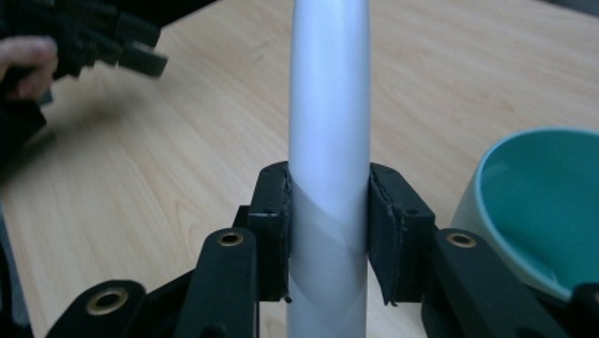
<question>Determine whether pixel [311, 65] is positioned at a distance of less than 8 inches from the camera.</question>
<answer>yes</answer>
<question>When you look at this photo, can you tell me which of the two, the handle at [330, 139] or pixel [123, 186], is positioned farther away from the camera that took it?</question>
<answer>pixel [123, 186]</answer>
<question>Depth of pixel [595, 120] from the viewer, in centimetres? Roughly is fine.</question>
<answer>27 centimetres</answer>
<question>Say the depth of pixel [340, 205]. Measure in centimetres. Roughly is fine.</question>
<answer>9 centimetres</answer>
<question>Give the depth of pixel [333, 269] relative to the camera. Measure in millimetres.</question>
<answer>89 millimetres</answer>
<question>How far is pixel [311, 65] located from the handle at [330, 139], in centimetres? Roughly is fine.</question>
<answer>2 centimetres</answer>
